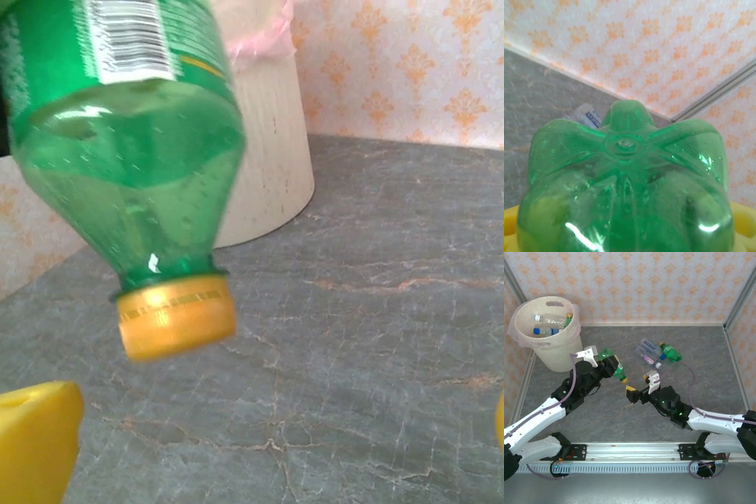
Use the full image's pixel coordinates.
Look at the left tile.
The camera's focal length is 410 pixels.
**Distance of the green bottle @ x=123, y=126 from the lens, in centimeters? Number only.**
10.1

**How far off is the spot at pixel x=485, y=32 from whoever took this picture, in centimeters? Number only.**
47.6

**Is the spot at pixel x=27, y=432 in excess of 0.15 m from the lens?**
no

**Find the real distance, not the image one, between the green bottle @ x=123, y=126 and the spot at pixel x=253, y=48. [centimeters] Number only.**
32.5

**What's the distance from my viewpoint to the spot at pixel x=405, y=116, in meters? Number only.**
0.614

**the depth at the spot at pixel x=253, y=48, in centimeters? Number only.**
38.2

